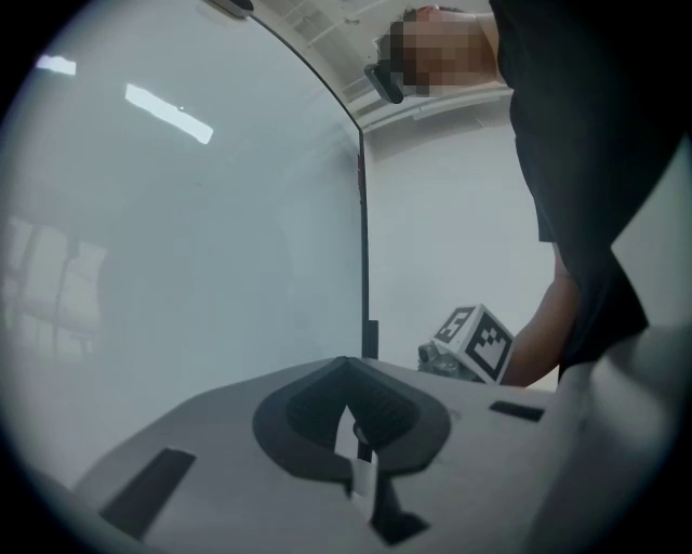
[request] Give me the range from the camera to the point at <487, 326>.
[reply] 12.5 centimeters
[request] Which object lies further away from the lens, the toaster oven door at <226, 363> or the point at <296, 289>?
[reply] toaster oven door not found
